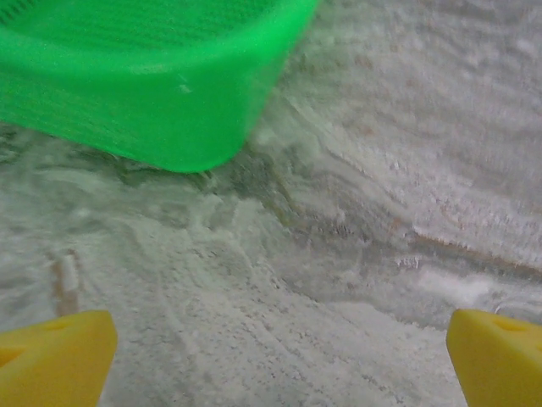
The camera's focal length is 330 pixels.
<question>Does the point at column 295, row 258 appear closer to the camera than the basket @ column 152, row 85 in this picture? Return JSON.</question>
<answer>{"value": false}</answer>
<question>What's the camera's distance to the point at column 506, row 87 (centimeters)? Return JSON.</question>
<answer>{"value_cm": 24.3}</answer>
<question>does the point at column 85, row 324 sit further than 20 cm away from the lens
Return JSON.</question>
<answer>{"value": false}</answer>
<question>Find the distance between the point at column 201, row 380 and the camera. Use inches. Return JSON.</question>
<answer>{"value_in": 5.5}</answer>
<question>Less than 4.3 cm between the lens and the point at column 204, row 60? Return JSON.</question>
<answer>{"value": false}</answer>
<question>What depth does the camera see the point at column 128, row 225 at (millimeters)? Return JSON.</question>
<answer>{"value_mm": 176}</answer>
